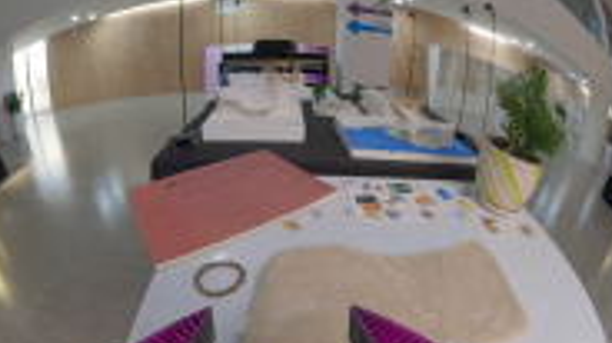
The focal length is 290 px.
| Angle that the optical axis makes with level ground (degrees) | 25° |
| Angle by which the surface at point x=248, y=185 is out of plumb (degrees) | 87° |
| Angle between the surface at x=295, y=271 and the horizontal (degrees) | 3° |
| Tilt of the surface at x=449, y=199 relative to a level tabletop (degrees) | 2° |
